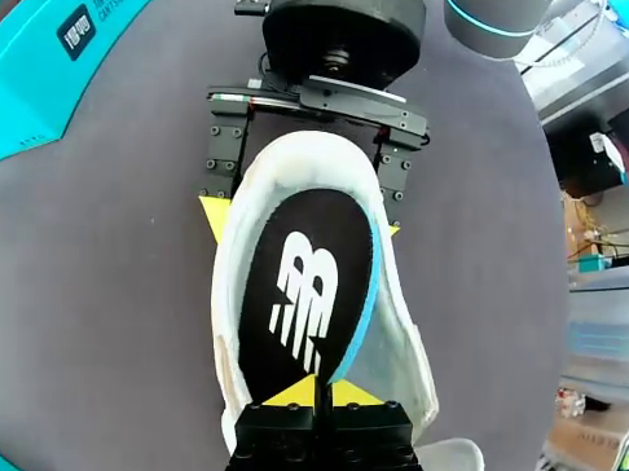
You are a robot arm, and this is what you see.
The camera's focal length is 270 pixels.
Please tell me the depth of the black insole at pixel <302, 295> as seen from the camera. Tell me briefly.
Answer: Its depth is about 10.5 centimeters.
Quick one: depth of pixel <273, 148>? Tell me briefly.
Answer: Close to 10.5 centimeters.
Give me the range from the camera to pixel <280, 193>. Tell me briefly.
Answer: Its depth is about 11.0 centimeters.
